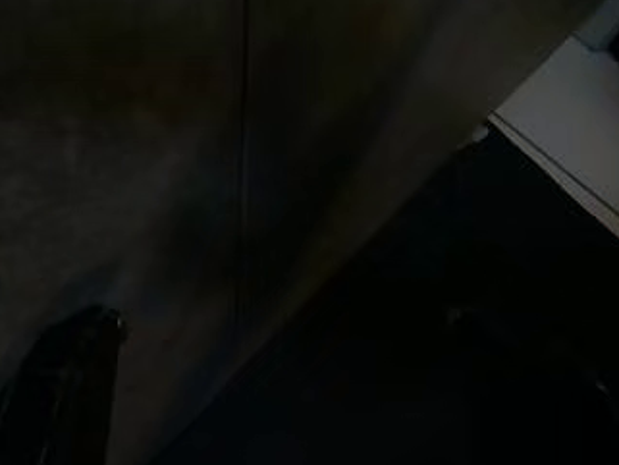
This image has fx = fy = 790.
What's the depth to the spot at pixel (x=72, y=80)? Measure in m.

0.133 metres.

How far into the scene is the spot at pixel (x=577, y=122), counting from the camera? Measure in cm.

90.9 centimetres.

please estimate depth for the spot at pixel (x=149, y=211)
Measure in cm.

21.0 centimetres.

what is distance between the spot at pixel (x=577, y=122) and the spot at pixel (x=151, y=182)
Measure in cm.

79.5 centimetres.

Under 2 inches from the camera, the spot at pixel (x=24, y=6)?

No.

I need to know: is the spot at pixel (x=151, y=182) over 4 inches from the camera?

Yes.

